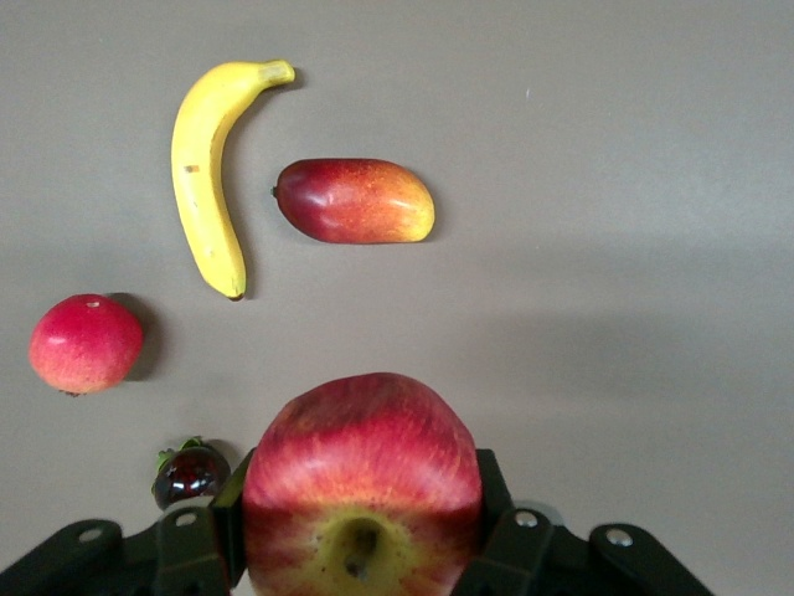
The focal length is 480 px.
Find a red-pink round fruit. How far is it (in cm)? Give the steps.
Location: (86, 344)
Edge pixels: (62, 390), (108, 298)
Size in the image = sqrt((108 - 62)^2 + (390 - 298)^2) = 103 px
True size: about 7.8 cm
Depth = focal length * true size / size in the image = 480 * 7.8 / 103 = 36.3 cm
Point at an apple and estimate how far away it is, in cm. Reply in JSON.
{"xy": [361, 477], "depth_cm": 11.8}
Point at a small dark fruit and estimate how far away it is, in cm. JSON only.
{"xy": [190, 474], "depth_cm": 39.9}
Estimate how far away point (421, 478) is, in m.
0.119
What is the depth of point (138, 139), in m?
0.402
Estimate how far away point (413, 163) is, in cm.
39.2
